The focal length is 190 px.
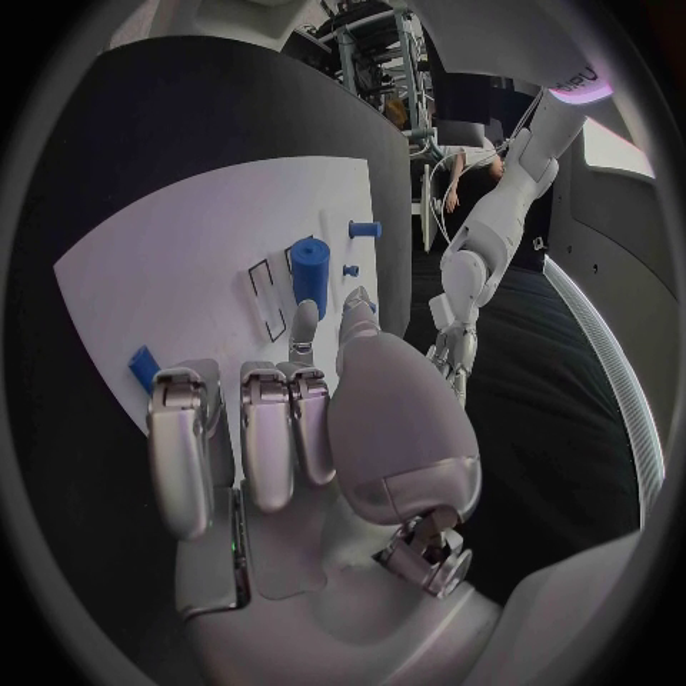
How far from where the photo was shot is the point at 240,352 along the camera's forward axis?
0.481 feet

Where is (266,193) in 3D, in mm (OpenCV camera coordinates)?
(-62, -103, 141)

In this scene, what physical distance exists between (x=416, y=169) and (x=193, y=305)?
1986 millimetres

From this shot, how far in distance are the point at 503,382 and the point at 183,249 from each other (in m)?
1.338

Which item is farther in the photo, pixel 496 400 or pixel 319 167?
pixel 496 400

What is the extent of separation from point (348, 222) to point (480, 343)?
4.371 feet

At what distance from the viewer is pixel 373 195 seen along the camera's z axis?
1.070ft

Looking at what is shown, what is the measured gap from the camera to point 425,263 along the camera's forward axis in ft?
6.649

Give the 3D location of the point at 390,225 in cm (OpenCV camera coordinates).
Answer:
(12.9, -23.0, 42.7)

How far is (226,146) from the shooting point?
102mm

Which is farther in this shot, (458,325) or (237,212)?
(458,325)

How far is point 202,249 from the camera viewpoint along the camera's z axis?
0.349ft

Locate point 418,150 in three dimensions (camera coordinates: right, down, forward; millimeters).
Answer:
(522, -1005, 956)

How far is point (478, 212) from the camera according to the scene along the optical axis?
26.2 centimetres

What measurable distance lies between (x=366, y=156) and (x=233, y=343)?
1.092 feet

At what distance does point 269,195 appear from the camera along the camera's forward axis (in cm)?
14.4

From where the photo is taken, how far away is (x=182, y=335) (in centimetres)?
10.3

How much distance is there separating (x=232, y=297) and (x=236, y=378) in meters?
0.053

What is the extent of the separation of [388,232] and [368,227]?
0.712ft

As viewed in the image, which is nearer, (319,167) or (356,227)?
(319,167)

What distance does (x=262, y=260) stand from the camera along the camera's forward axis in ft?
0.458

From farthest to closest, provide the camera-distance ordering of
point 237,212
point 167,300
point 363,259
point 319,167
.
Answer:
point 363,259, point 319,167, point 237,212, point 167,300

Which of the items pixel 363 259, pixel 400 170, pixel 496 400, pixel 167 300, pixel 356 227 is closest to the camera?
pixel 167 300
